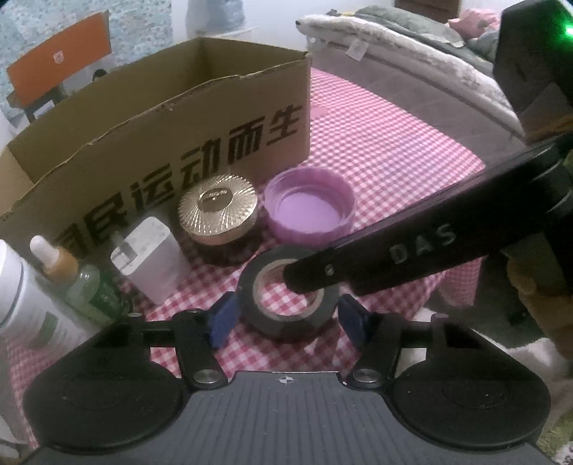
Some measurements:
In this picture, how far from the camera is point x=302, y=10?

It's roughly 156.1 centimeters from the lens.

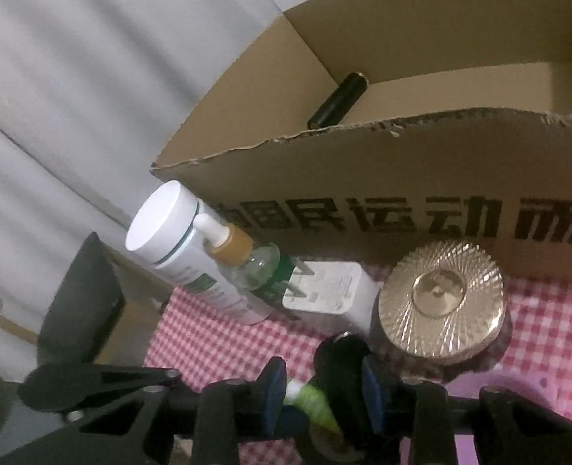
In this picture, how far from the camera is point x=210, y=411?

It's roughly 7.6 centimeters from the lens.

